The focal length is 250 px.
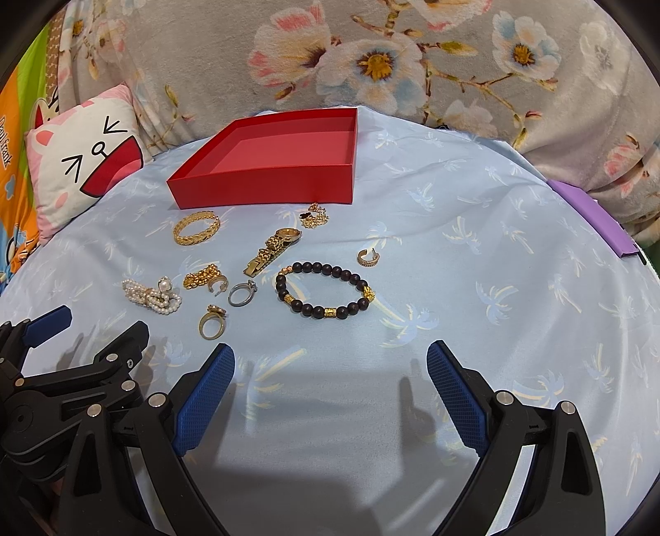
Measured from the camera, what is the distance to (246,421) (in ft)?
0.390

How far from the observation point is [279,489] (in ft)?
0.304

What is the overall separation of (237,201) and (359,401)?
0.857 feet

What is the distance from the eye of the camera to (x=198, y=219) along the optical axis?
0.277m

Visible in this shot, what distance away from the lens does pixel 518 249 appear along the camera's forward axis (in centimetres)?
22.3

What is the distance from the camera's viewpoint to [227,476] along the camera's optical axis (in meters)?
0.095

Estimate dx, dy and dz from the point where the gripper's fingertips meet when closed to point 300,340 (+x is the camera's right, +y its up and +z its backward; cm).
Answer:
(-2.1, -0.4, -2.9)

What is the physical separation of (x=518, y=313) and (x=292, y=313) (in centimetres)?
17.8

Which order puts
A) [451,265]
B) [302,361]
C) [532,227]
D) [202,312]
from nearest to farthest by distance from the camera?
[302,361], [202,312], [451,265], [532,227]

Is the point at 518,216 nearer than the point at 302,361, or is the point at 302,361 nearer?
the point at 302,361

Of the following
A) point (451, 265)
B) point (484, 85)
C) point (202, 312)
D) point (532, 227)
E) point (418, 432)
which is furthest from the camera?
point (484, 85)

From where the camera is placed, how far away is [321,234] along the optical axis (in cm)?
24.2

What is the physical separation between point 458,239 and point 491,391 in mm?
187

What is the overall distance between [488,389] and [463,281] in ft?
0.443

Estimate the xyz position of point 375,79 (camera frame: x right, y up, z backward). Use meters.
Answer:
(0.087, 0.386, -0.384)

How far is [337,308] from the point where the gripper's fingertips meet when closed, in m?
0.045

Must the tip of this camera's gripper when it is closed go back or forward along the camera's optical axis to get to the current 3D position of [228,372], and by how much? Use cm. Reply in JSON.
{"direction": "back", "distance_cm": 2.4}

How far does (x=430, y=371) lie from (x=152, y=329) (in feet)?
0.639

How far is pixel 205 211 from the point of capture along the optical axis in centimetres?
29.3

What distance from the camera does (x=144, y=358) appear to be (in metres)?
0.142

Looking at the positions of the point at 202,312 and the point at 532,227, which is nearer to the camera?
the point at 202,312

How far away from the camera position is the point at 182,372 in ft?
0.455

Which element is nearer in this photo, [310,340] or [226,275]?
[310,340]

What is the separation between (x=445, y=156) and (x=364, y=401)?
0.382 meters

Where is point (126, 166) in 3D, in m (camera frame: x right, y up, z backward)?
(-0.492, 0.266, -0.421)

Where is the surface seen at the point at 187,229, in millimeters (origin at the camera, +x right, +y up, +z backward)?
(-170, 57, -263)

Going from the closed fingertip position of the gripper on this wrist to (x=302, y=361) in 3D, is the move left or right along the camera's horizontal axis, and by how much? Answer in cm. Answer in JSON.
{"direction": "left", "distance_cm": 1.9}
